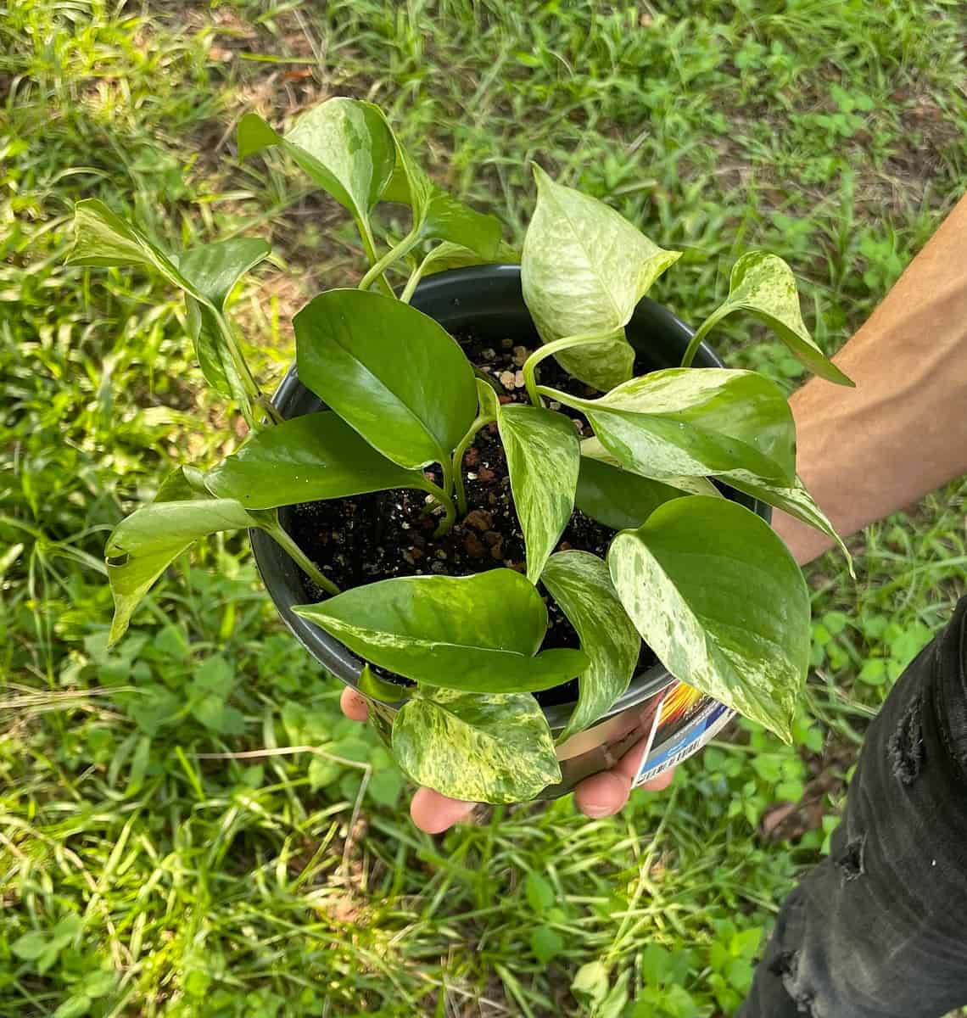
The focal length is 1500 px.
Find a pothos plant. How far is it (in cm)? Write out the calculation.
Pixel: (431, 427)
Endpoints: (82, 202), (803, 678)
Apparent span = sqrt((803 - 82)^2 + (678 - 202)^2) = 864 px
Physical span: about 24.8 cm
Distance = focal length * physical span / apparent span = 1500 * 24.8 / 864 = 43.1 cm
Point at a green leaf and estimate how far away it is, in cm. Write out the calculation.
Pixel: (449, 630)
Endpoints: (293, 607), (584, 655)
Apparent span = sqrt((584 - 293)^2 + (655 - 607)^2) = 295 px
Physical span: about 8.0 cm
Distance = focal length * physical span / apparent span = 1500 * 8.0 / 295 = 40.7 cm
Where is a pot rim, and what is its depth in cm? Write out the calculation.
Pixel: (310, 402)
Endpoints: (314, 655), (643, 300)
Apparent span = sqrt((643 - 314)^2 + (655 - 300)^2) = 484 px
Physical span: about 15.4 cm
Distance = focal length * physical span / apparent span = 1500 * 15.4 / 484 = 47.7 cm
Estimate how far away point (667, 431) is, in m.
0.422
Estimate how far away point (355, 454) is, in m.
0.450
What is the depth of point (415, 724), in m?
0.434
